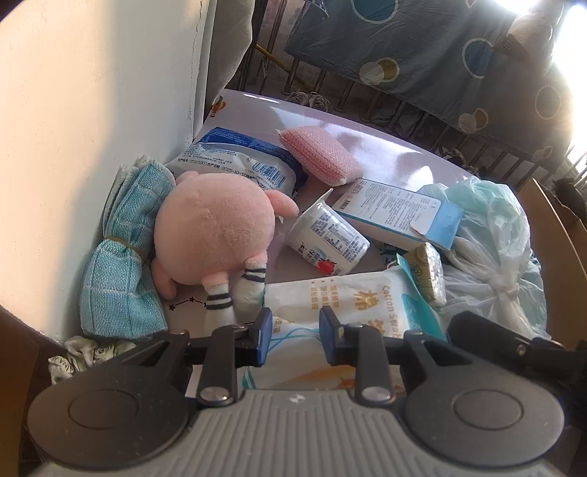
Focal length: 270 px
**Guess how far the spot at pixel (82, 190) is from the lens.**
Somewhere near 14 cm.

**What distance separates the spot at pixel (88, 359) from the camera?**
It's about 14 cm away.

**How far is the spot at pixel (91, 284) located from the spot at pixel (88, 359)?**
Roughly 5 cm.

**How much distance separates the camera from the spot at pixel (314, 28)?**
Approximately 94 cm.

